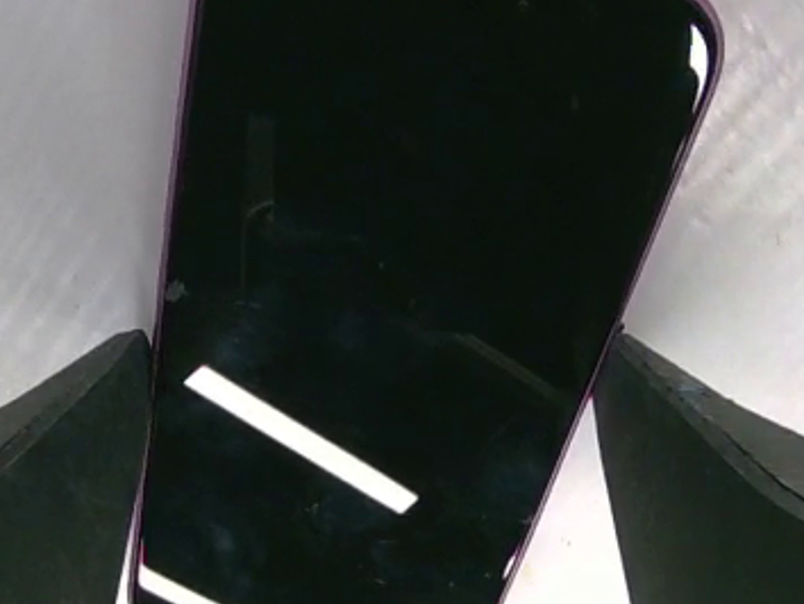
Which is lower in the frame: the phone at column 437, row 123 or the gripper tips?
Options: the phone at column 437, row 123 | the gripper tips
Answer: the gripper tips
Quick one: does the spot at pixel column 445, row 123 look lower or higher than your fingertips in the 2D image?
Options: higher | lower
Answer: higher
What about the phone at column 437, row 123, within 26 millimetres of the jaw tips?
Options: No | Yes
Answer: No
